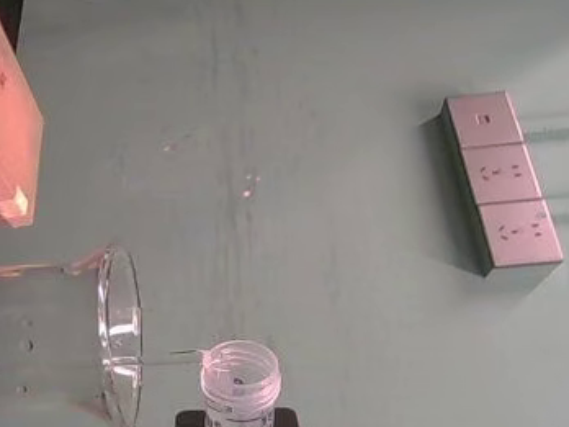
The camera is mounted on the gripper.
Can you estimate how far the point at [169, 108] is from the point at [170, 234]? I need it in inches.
Best guess: 8.3 inches.
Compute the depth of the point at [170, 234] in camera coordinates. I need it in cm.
I'd say 85.7 centimeters.
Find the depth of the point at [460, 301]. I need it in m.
The depth is 0.834 meters.
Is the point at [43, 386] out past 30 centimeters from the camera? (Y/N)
N
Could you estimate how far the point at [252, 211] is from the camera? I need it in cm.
Depth: 87.8 centimeters.
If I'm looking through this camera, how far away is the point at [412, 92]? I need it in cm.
It's roughly 98.4 centimeters from the lens.
